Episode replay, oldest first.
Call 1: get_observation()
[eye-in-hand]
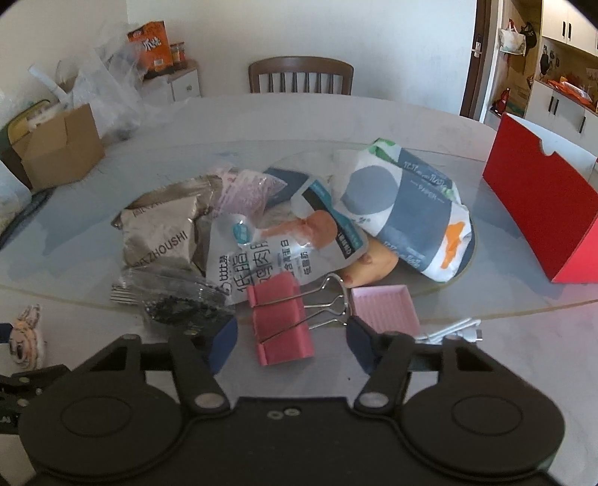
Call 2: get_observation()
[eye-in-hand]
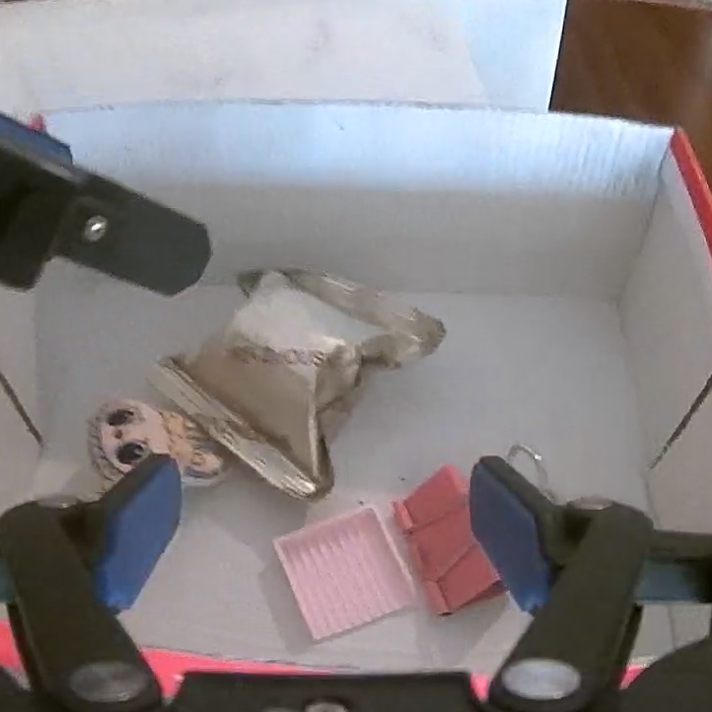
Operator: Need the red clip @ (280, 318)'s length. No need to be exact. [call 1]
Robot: 5 centimetres or so.
